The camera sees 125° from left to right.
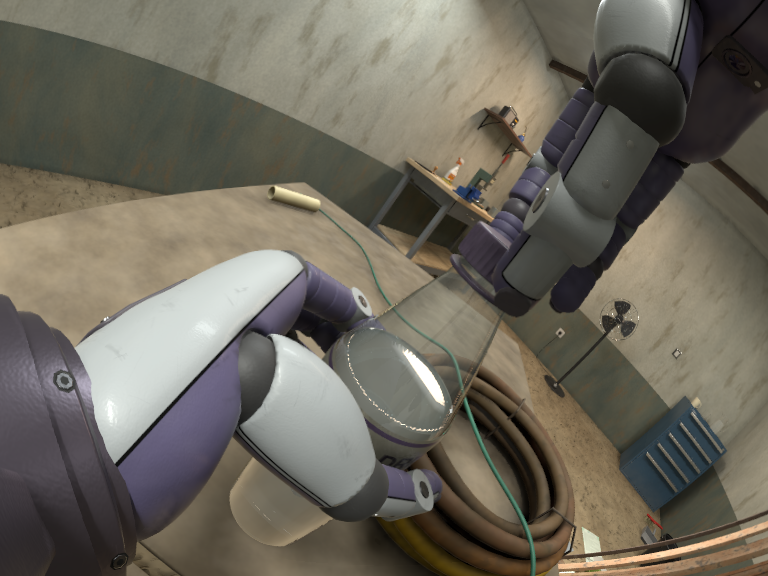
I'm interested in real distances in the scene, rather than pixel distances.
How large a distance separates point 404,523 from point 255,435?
21.4cm

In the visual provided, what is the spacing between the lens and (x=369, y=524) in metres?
0.24

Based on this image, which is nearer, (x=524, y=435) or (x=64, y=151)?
(x=524, y=435)

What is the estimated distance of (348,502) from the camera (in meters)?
0.09

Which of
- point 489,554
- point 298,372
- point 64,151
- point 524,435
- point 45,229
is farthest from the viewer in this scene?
point 64,151

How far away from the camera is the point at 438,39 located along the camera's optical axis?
2.13 m

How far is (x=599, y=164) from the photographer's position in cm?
6.7

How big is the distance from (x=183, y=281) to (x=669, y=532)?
3.98 metres

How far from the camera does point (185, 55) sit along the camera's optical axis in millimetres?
1372

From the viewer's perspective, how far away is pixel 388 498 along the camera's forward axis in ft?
0.33

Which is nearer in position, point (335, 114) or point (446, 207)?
point (335, 114)

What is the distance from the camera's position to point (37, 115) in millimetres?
1024

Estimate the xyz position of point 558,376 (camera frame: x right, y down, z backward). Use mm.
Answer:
(1993, 1011, -3615)

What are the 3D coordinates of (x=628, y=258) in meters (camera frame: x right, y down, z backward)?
(2.669, -0.322, -3.213)

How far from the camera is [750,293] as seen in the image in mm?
2251

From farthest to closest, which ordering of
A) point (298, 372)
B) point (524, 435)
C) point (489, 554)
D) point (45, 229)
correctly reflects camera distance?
point (524, 435) > point (45, 229) > point (489, 554) > point (298, 372)

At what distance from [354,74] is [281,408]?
95.96 inches

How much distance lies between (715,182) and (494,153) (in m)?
2.38

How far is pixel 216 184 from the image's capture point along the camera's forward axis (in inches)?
80.56

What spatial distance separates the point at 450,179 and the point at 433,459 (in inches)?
125.24

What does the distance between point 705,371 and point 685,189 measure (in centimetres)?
196.8

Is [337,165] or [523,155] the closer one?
[337,165]

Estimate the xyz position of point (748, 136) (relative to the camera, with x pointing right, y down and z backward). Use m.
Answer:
(2.503, -1.040, -1.322)
